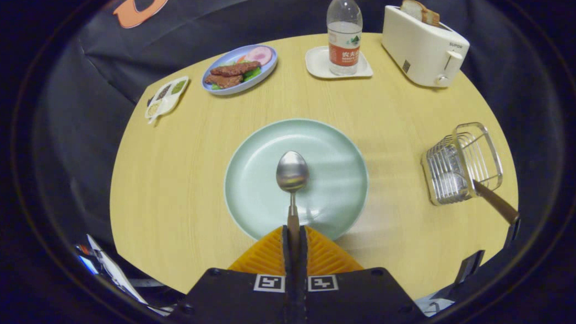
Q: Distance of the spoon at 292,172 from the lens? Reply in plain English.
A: The depth is 18.6 cm.
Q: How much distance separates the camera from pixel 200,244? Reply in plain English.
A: It's about 25.6 cm away.
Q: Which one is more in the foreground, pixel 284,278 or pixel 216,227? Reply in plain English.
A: Pixel 284,278 is closer.
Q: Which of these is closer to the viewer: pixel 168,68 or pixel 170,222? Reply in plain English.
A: Pixel 170,222, by the look of it.
